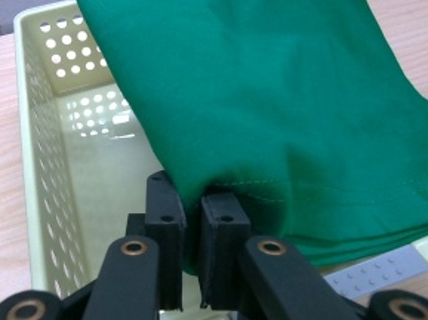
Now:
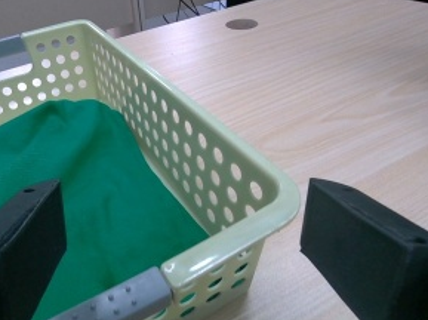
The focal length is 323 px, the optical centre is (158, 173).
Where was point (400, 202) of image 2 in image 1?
out of view
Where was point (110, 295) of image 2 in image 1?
[376, 264]
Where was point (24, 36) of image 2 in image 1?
out of view
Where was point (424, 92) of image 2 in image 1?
out of view
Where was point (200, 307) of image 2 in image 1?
hidden
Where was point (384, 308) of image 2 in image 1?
on the gripper
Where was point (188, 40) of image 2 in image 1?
out of view
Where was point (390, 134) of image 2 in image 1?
out of view
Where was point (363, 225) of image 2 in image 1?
on the gripper
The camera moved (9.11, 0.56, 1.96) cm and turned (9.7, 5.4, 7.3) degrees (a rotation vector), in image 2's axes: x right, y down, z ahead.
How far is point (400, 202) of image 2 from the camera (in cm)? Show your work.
Match in image 1: out of view, so can't triangulate
Depth by eye ≈ 22.0 cm
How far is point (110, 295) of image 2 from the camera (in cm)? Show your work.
Match in image 1: (376, 264)
Lens distortion: small
Corrected for the turn = (376, 264) rotated by (-9.7, -5.4, -7.3) degrees = (358, 292)
Parallax in x = 358 - 110 = 248 px
Pixels from centre = 358 - 158 = 200 px
Depth = (focal length * move right - pixels from centre * move ahead) / parallax = (323 * 9.11 - 200 * 1.96) / 248 = (2942.53 - 392) / 248 = 2550.53 / 248 = 10.3 cm
